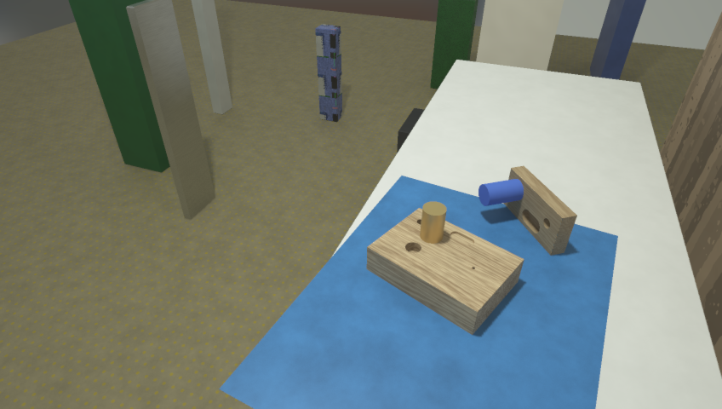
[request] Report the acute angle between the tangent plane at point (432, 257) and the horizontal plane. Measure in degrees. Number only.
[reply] 0
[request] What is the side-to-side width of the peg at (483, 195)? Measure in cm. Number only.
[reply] 4
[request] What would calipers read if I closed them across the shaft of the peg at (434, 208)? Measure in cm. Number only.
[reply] 4
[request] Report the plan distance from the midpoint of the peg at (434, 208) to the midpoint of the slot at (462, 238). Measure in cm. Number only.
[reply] 5
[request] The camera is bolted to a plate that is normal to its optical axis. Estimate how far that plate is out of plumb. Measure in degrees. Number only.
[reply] 36
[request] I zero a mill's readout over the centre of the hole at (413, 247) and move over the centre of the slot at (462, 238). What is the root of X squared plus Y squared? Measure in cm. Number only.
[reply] 8
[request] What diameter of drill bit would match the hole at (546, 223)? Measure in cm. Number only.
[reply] 2
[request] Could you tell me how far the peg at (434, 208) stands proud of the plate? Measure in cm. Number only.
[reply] 6
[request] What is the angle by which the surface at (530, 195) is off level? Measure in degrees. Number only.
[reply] 89
